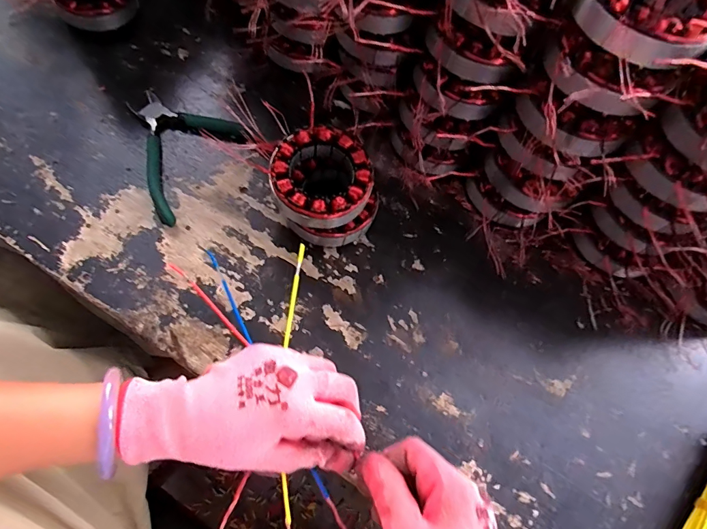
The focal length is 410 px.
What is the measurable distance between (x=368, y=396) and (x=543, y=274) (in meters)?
0.209

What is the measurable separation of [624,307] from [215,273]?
0.377 m

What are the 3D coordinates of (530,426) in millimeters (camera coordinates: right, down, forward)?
(147, 138, 352)

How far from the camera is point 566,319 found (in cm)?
40.1

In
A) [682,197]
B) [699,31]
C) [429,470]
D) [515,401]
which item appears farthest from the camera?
[515,401]

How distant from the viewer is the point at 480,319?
38.9 cm

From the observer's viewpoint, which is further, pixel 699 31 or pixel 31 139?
pixel 31 139

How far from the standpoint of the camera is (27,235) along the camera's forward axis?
13.41 inches

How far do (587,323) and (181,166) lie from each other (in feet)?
1.355

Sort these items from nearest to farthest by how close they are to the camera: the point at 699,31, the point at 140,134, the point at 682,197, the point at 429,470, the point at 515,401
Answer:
the point at 429,470 → the point at 699,31 → the point at 682,197 → the point at 515,401 → the point at 140,134

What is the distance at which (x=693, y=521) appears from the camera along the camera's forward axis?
0.332 m

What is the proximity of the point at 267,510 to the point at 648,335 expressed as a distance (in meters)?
0.706

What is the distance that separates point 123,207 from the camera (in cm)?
36.8

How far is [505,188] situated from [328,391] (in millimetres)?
247

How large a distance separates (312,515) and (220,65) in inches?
31.07

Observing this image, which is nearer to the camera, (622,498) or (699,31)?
(699,31)

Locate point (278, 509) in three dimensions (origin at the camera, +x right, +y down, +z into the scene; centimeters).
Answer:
(-15.0, 48.8, 76.3)

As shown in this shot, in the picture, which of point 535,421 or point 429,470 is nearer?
point 429,470

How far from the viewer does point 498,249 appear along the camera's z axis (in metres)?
0.420

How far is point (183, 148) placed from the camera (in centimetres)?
40.4

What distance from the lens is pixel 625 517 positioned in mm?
335

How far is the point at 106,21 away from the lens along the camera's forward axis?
426mm

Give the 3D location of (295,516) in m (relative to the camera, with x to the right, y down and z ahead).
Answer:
(-0.117, 0.505, 0.770)
